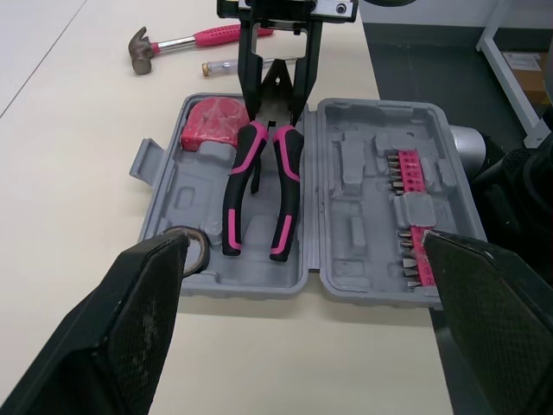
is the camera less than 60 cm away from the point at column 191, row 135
Yes

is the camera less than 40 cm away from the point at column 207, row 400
Yes

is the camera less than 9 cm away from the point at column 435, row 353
No

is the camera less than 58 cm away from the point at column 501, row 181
Yes

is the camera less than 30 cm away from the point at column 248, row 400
Yes

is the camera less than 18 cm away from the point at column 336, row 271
No

